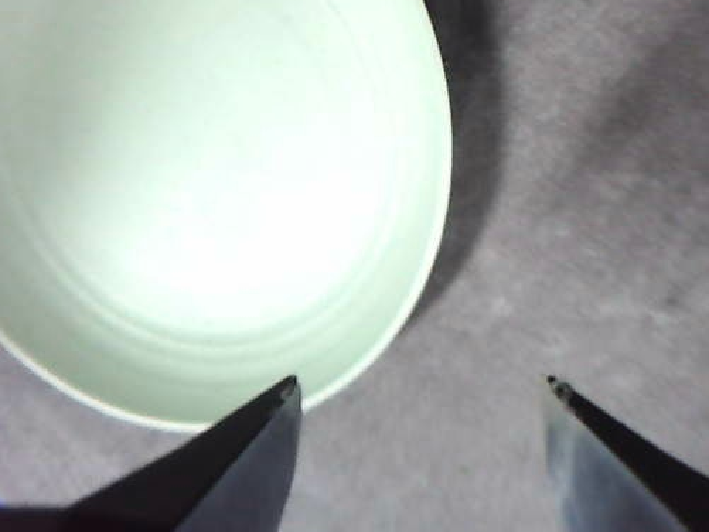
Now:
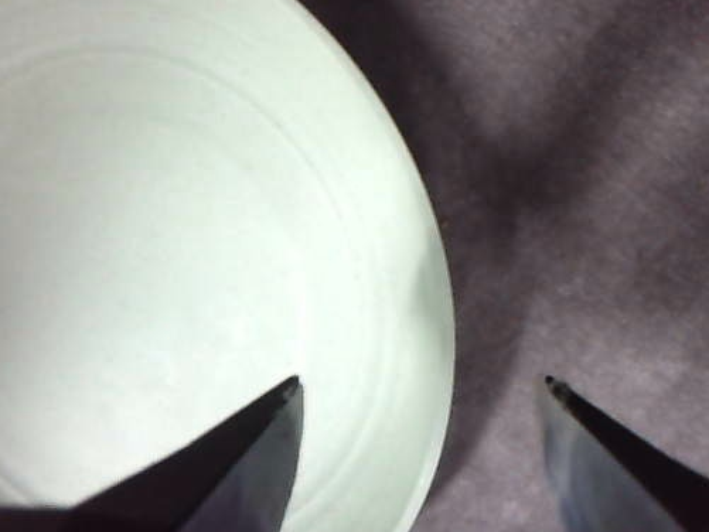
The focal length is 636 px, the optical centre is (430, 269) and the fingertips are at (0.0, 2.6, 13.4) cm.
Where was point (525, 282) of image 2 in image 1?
[512, 110]
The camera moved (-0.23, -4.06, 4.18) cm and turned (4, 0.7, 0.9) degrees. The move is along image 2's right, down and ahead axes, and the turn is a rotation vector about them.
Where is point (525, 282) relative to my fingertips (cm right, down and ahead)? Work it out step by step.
Match in image 1: (512, 110)
Lens distortion: small
With the camera's turn undone = (512, 110) rotated by (-4, -0.7, -0.9) degrees = (501, 155)
Shift in y = 155 - 282 = -127 px
Pixels from centre = 155 - 269 = -114 px
Depth = (focal length * move down - pixels from centre * move ahead) / shift = (636 * (-4.06) - (-114) * 4.18) / (-127) = (-2582.16 - (-476.52)) / (-127) = -2105.64 / (-127) = 16.6 cm
Right of the camera = (x - centre x) * depth / focal length = (525 - 430) * 16.6 / 636 = 2.5 cm
Down from the camera = (y - centre y) * depth / focal length = (282 - 269) * 16.6 / 636 = 0.3 cm
From the fingertips = (right, down, depth) - fingertips = (2.5, 0.3, 16.6) - (0.0, 2.6, 13.4) = (2.5, -2.3, 3.2) cm
Would closing now pinch that exact spot? no
